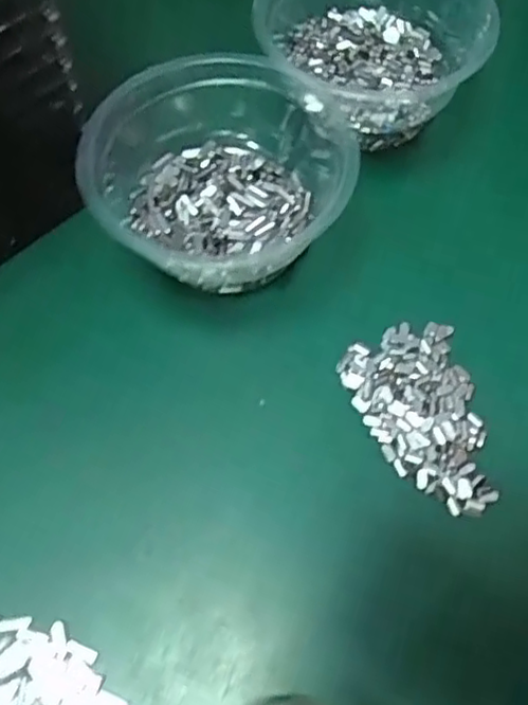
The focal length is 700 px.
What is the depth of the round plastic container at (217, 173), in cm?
31.3
